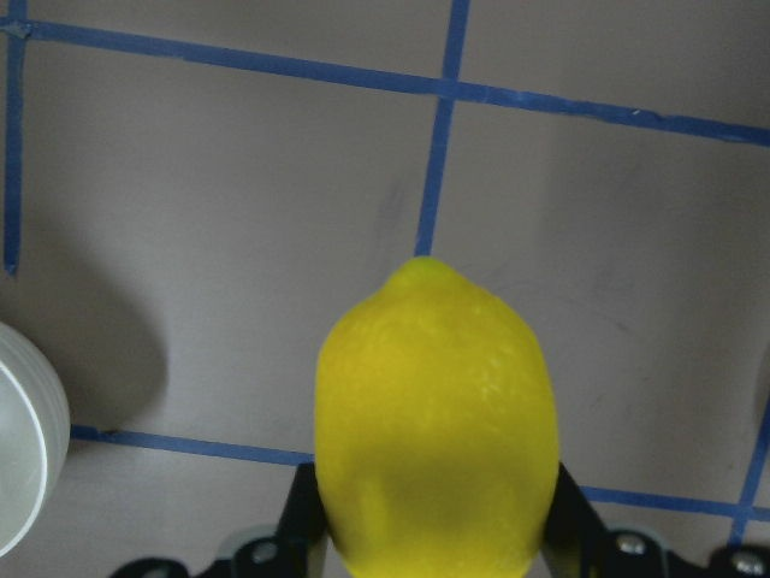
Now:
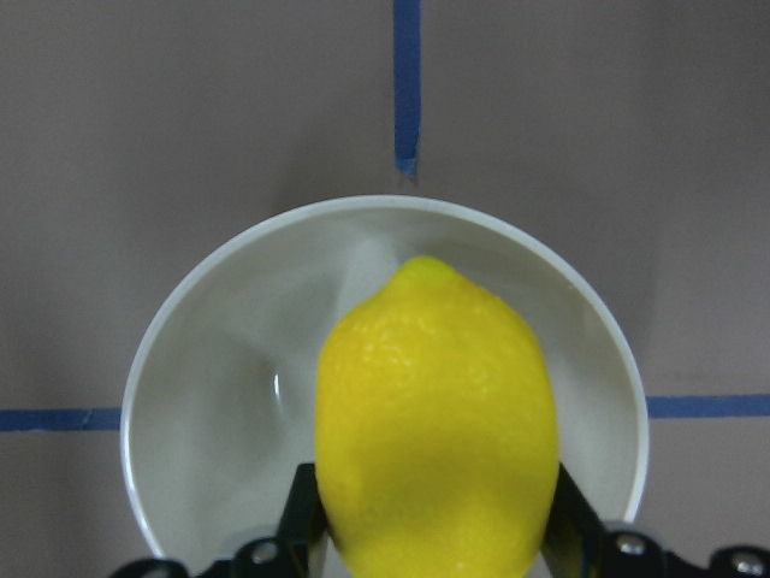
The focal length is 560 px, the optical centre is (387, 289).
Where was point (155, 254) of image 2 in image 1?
out of view
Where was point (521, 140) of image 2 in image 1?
[81, 266]
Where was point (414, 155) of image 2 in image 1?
[17, 262]
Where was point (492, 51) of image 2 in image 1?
[64, 211]
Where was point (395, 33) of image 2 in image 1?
[5, 190]
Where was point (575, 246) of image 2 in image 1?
[114, 335]
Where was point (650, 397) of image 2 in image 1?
[162, 436]
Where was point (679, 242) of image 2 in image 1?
[179, 342]
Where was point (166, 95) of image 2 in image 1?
out of view
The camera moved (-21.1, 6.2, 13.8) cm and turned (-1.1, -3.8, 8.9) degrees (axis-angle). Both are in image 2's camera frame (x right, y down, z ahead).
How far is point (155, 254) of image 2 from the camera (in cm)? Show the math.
Same point in image 1: out of view, so can't triangulate
Estimated depth ~ 22.1 cm
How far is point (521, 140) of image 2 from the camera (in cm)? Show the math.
Same point in image 1: (81, 266)
Lens distortion: small
Without the rotation = (81, 266) rotated by (1.1, 3.8, -8.9) degrees = (127, 299)
Parallax in x = 127 - 521 = -394 px
Pixels from centre = 127 - 387 = -260 px
Depth = (focal length * move right - pixels from centre * move ahead) / parallax = (560 * (-21.1) - (-260) * 13.8) / (-394) = (-11816 - (-3588)) / (-394) = -8228 / (-394) = 20.9 cm
